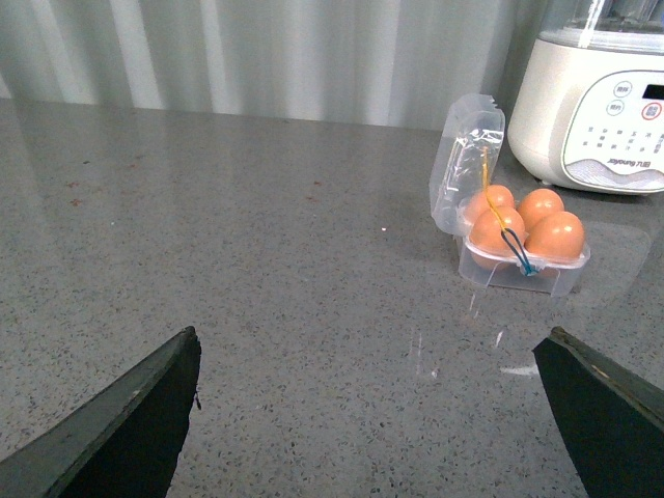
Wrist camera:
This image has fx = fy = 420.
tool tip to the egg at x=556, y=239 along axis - 8.0 inches
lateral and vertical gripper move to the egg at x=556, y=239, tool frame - Right 6.5 inches, then down 3.1 inches
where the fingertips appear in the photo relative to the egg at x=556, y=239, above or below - Below
